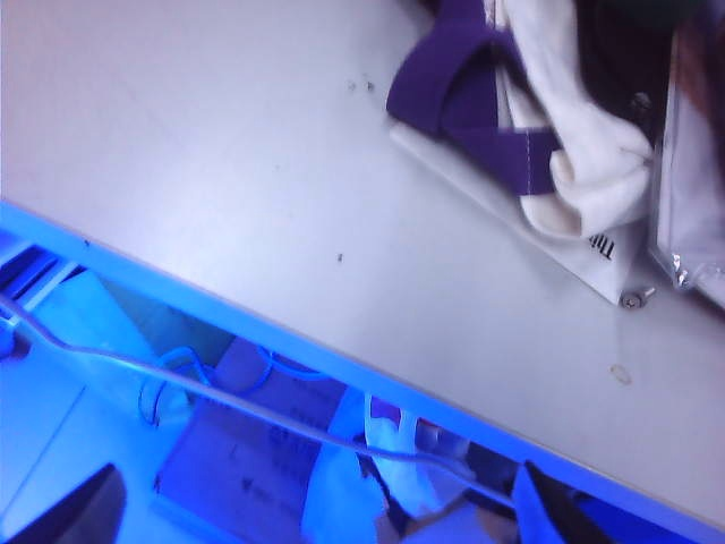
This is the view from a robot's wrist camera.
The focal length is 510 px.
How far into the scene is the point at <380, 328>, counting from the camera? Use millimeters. Maybe 217 mm.
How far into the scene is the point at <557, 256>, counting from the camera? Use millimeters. Maybe 270 mm.
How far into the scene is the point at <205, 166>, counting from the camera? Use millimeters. Maybe 227 mm.
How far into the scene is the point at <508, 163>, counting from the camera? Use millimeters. Maybe 252 mm.
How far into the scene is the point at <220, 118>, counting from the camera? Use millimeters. Maybe 242 mm.
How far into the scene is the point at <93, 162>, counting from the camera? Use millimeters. Maybe 210 mm.
